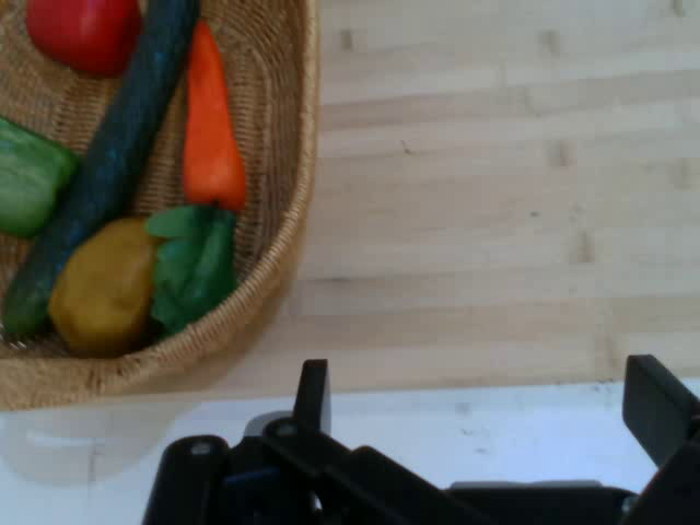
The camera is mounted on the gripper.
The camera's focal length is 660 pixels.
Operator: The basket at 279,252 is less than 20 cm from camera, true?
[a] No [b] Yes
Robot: a
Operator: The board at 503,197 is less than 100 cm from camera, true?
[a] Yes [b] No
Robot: a
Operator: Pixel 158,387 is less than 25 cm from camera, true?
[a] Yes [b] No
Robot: b
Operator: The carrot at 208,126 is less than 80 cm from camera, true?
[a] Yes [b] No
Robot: a
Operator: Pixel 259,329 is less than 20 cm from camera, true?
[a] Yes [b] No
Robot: b
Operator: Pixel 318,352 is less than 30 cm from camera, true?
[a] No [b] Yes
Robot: a
